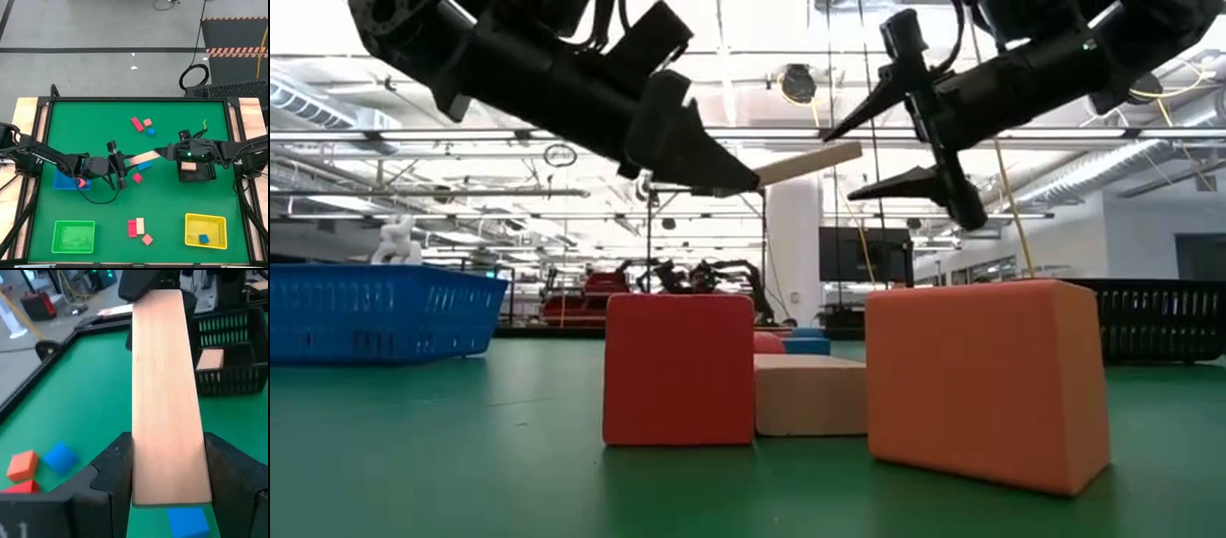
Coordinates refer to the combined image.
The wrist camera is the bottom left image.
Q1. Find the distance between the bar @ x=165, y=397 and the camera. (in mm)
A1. 106 millimeters

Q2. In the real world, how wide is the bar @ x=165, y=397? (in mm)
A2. 29 millimeters

